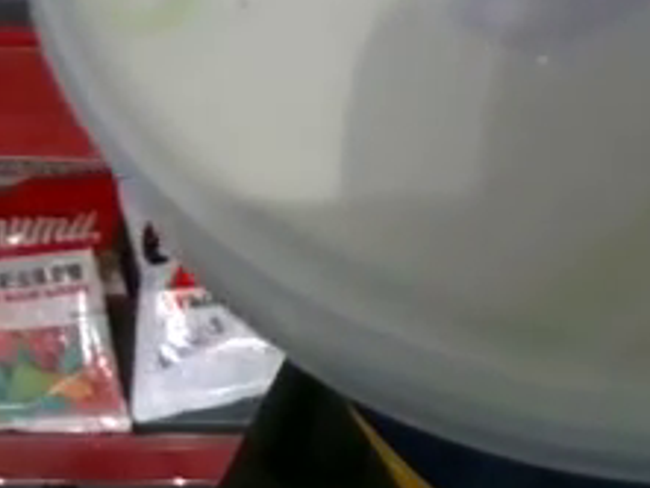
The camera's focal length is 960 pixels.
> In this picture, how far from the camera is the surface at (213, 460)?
The depth is 68.4 centimetres.
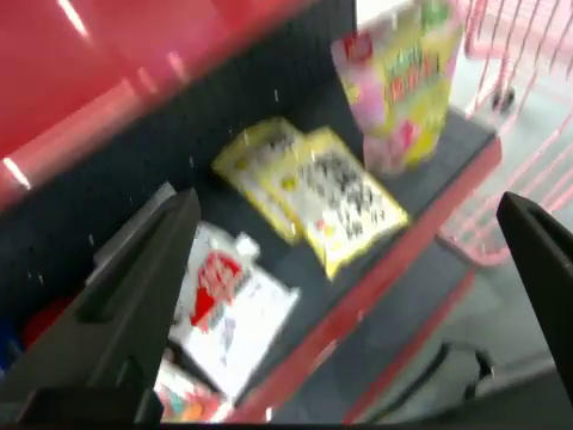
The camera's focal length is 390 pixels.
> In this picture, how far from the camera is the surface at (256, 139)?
The depth is 60.4 centimetres.
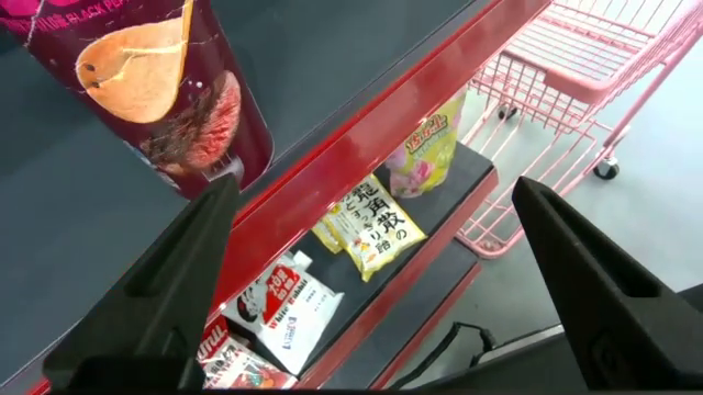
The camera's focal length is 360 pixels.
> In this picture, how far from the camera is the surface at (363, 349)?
The depth is 92.2 centimetres.
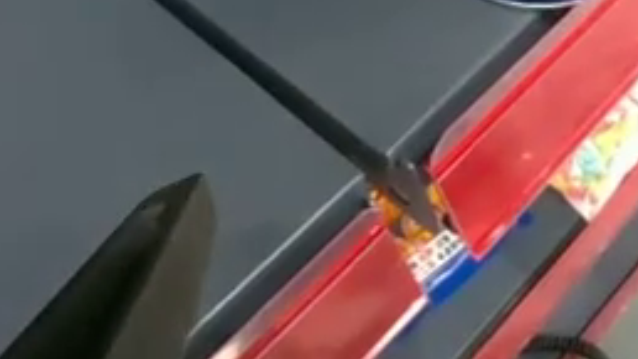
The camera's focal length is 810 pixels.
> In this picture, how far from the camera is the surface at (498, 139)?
The depth is 23.5 centimetres.
